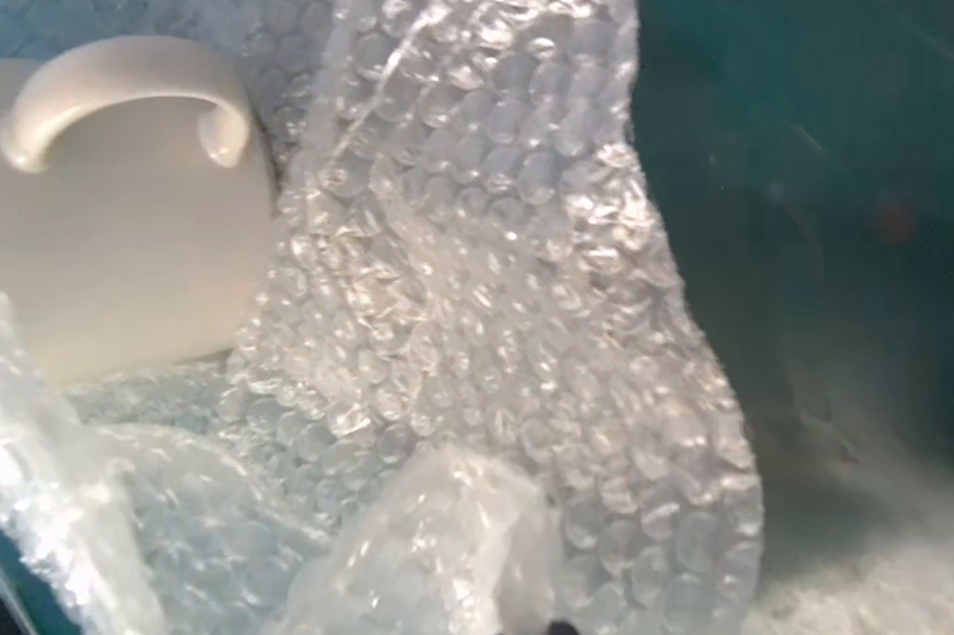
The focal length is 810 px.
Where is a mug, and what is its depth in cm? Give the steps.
Position in the image: (113, 214)
Endpoints: (90, 45), (151, 367)
Apparent span = sqrt((151 - 90)^2 + (367 - 45)^2) = 328 px
Physical span ≈ 7.8 cm
Distance = focal length * physical span / apparent span = 810 * 7.8 / 328 = 19.3 cm
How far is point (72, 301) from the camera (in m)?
0.197
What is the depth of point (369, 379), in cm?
19.1
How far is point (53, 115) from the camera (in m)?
0.177
